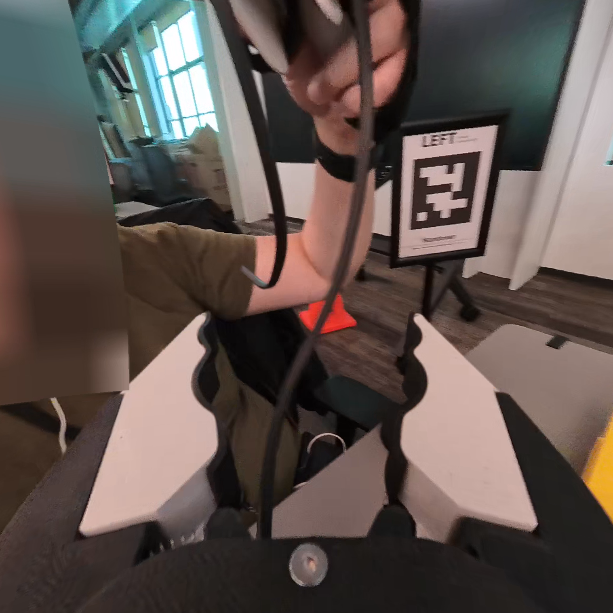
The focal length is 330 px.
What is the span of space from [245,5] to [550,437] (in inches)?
19.73

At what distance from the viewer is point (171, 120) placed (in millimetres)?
5254

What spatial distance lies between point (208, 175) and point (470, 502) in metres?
5.307

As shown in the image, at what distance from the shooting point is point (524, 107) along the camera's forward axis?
1.114 metres

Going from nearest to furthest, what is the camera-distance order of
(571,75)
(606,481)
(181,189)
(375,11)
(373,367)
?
(375,11) → (606,481) → (373,367) → (571,75) → (181,189)

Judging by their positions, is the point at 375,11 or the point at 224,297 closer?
the point at 375,11

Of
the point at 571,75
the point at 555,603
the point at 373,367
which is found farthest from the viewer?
the point at 571,75

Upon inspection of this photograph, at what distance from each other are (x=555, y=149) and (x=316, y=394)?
2.288m

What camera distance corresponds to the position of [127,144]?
15.525 feet

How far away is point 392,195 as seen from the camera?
760 millimetres

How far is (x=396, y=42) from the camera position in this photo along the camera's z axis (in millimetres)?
201

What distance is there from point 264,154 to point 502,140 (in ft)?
2.549

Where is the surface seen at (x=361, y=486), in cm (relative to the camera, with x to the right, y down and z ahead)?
(6.4, 21.1, 35.4)

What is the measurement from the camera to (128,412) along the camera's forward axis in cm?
8.1

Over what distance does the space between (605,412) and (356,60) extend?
510 millimetres

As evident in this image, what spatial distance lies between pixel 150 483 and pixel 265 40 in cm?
18.6

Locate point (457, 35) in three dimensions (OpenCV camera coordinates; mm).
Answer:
(520, -916, 1213)

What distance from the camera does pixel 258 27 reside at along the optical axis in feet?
0.523

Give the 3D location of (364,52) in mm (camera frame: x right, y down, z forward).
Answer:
(25, -106, 150)

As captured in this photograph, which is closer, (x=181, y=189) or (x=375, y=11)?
(x=375, y=11)

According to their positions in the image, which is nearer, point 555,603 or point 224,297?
point 555,603

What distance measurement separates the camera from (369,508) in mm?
331

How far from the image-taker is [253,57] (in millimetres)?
186
